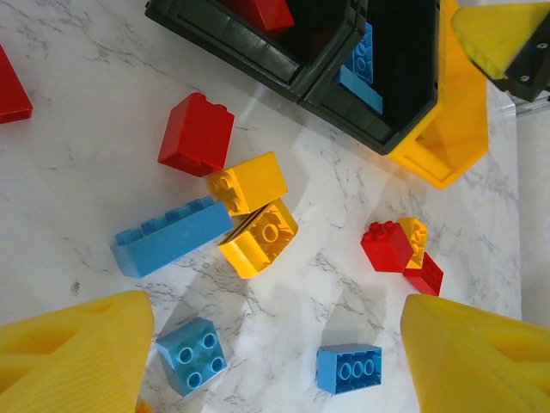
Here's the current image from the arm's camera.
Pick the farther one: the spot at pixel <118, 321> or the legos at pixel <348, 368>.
The legos at pixel <348, 368> is deeper.
